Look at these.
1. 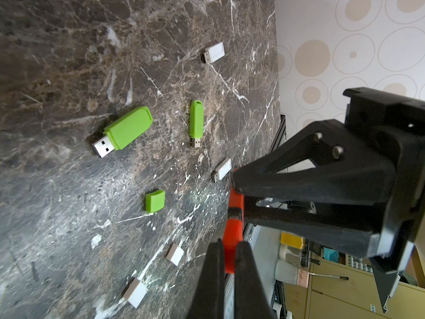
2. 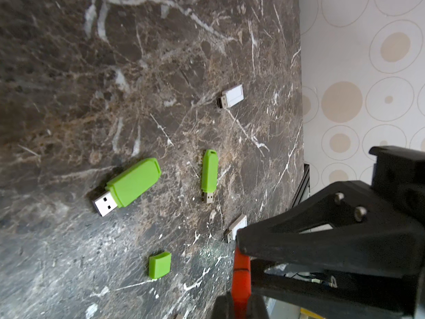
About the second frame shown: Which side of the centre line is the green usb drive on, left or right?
left
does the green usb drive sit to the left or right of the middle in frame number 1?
left
